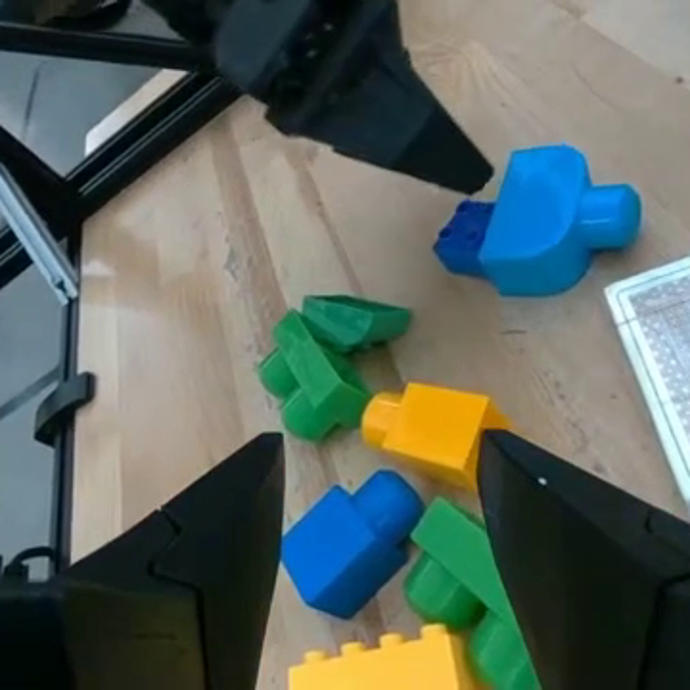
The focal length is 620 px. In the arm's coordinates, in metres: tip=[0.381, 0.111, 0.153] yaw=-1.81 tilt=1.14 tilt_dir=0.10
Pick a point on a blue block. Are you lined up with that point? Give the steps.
Blue block: pixel (541, 217)
Spot straight below the gripper: (606, 628)
Offset right in the picture: about 0.024 m, ignoring height (the point only appears left of the landing spot because of the viewpoint)
Offset up in the picture: about 0.156 m
Picture right, in the arm's axes = (cos(yaw), sin(yaw)) = (cos(-1.81), sin(-1.81)) = (-0.237, -0.972)
Picture up, in the arm's axes = (-sin(yaw), cos(yaw)) = (0.972, -0.237)
Move = offset right * picture right + offset up * picture up = 0.024 * (-0.237, -0.972) + 0.156 * (0.972, -0.237) = (0.146, -0.060) m
Target = tip + move = (0.381, 0.111) + (0.146, -0.060) = (0.527, 0.051) m
Length of the move = sqrt(0.146^2 + (-0.060)^2) = 0.158 m
Lined up (within 0.02 m)? 0.158 >= 0.02, so no
